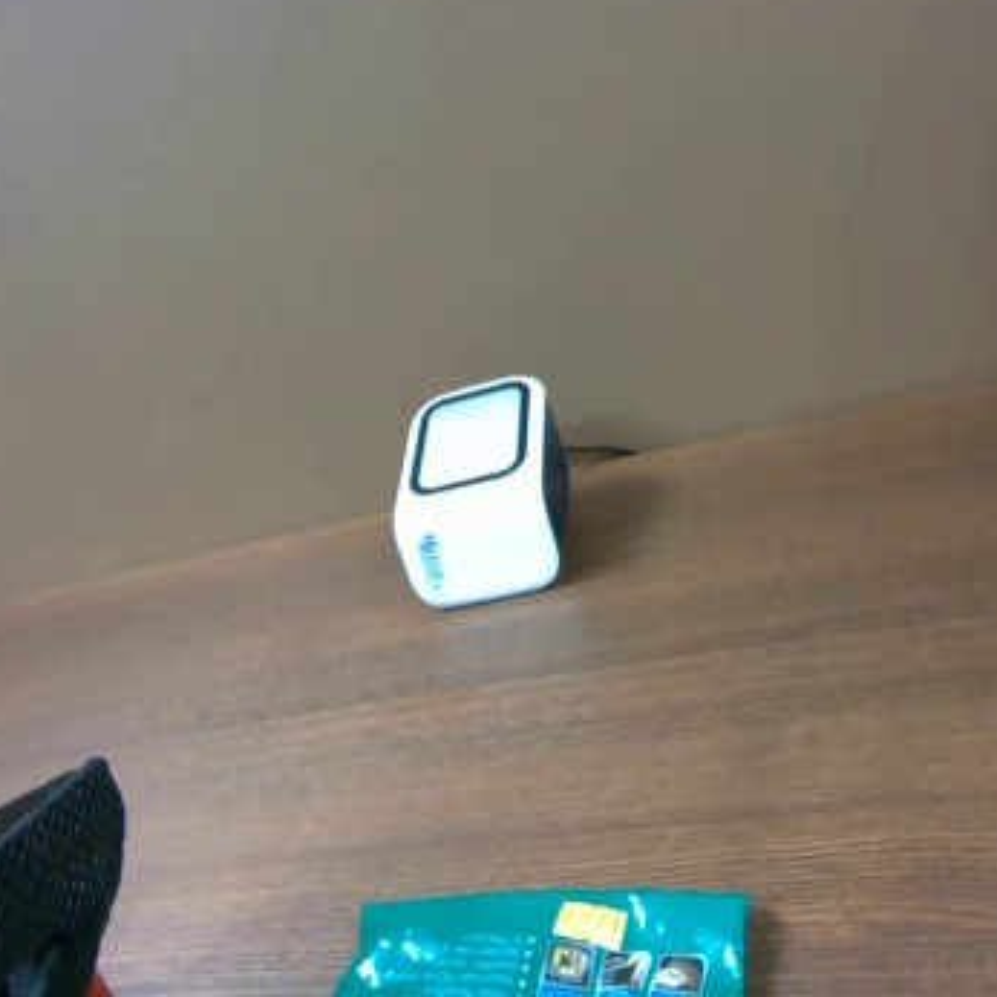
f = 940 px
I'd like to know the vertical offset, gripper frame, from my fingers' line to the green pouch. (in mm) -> 174 down
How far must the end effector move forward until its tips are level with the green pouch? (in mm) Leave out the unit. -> 126
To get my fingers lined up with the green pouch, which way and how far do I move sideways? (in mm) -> 6 to the left
